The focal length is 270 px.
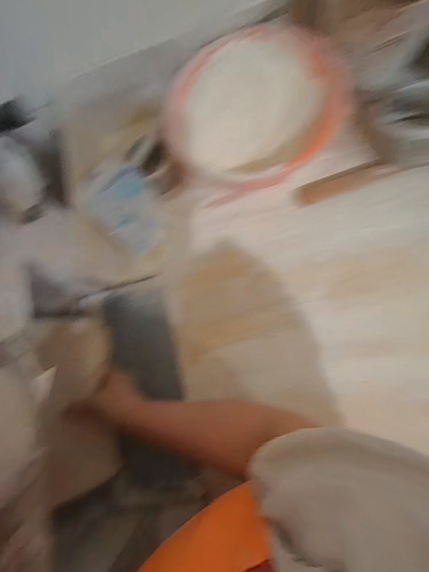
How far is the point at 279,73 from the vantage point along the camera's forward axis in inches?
18.10

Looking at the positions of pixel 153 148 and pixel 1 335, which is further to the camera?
pixel 153 148

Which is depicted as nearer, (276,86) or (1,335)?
(1,335)

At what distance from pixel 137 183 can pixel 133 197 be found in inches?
0.98

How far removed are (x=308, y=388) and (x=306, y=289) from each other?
0.540 feet

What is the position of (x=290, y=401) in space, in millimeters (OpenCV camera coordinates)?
(123, 187, 439)

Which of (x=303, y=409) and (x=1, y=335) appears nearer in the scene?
(x=1, y=335)

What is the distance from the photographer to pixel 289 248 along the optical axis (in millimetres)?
488

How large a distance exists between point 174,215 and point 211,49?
292 mm

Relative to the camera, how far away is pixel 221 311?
501 mm

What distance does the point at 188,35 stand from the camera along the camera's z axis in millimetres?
480

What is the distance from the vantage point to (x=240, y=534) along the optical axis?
225 mm

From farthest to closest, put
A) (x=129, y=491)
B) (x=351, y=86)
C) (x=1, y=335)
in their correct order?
(x=129, y=491) → (x=351, y=86) → (x=1, y=335)

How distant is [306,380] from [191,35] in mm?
628

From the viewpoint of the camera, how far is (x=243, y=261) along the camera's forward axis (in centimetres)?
50.5

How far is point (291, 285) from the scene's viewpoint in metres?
0.486

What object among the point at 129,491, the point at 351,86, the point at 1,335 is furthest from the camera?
the point at 129,491

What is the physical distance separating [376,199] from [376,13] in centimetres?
24.0

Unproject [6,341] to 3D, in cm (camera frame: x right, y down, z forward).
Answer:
(-20.6, 5.5, 27.0)

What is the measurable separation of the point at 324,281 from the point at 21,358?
1.437ft

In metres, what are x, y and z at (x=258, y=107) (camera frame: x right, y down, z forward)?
(0.077, -0.313, 0.477)

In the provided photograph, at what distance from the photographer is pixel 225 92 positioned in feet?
1.571

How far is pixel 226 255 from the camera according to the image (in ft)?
1.662
